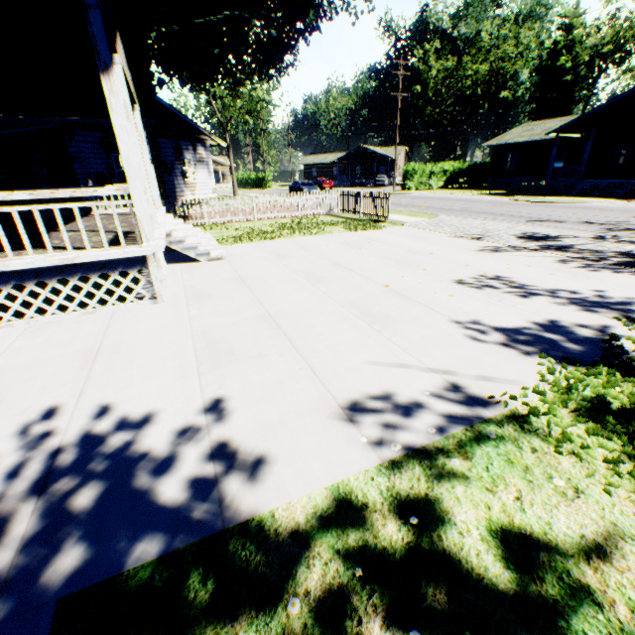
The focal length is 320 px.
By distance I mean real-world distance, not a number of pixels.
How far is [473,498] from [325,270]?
20.0 ft

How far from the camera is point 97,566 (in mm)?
1943

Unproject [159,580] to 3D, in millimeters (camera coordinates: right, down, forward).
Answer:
(-927, 1544, 1860)

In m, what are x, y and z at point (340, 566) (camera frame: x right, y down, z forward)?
(0.14, 1.48, 1.90)

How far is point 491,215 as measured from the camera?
15.5m

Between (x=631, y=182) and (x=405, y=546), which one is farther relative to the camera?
(x=631, y=182)

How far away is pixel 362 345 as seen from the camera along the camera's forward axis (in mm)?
4309

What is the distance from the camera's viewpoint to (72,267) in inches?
211

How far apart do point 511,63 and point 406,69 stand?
78.1 feet

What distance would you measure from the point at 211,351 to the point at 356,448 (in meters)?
2.48

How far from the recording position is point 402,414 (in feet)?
10.0

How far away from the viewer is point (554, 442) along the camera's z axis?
2.63 metres

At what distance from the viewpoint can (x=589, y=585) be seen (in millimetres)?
1763

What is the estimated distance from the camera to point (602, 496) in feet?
7.32

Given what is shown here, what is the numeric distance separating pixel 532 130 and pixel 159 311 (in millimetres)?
42677

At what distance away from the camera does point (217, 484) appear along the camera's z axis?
2.43 m

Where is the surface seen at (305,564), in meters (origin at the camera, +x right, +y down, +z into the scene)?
(-0.07, 1.49, 1.91)

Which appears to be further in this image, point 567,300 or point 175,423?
point 567,300

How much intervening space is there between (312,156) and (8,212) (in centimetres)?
6807

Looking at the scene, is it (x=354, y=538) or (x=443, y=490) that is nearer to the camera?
(x=354, y=538)

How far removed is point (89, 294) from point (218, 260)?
3.31 m

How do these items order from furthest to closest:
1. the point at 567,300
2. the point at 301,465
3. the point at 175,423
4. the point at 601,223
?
the point at 601,223 → the point at 567,300 → the point at 175,423 → the point at 301,465

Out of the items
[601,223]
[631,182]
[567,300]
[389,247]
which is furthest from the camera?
[631,182]
